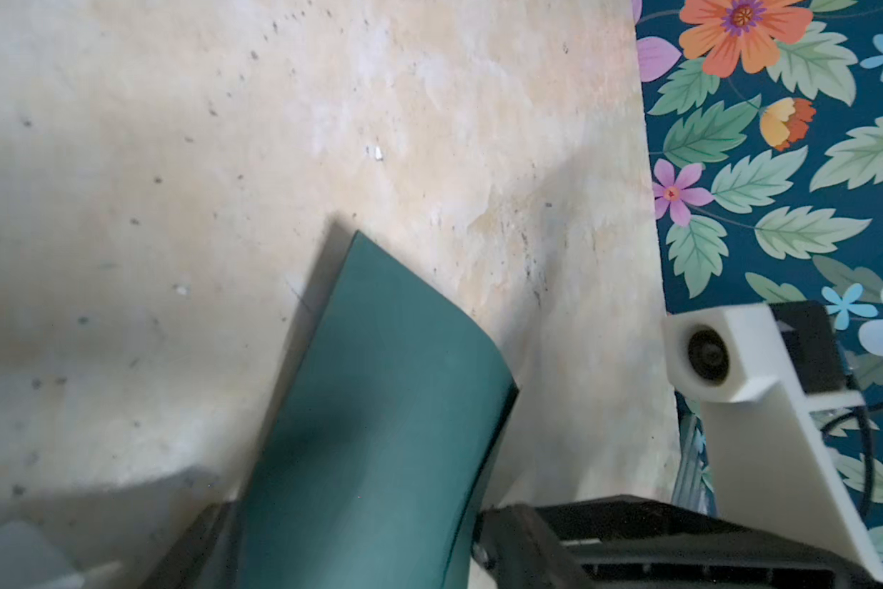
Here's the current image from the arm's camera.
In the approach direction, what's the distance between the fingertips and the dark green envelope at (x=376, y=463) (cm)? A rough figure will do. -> 2 cm
